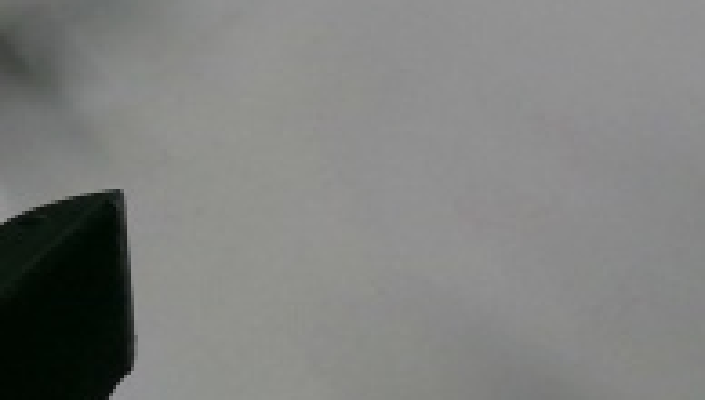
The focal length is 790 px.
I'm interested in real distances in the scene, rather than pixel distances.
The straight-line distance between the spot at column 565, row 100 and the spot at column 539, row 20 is 0.039 meters.
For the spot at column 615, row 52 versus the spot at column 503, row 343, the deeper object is the spot at column 615, row 52.
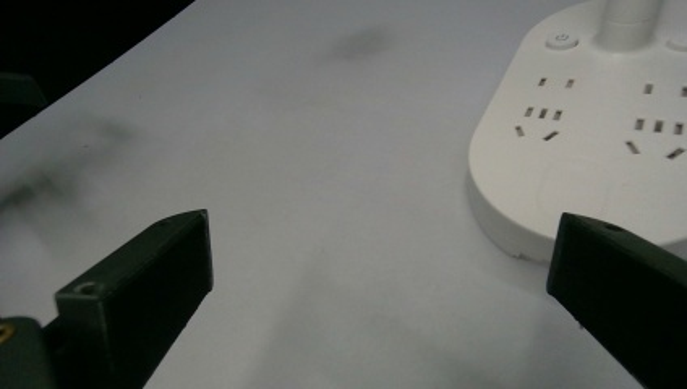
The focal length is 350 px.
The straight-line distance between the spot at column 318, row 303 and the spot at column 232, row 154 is 0.157 meters.
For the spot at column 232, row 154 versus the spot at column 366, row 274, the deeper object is the spot at column 232, row 154.
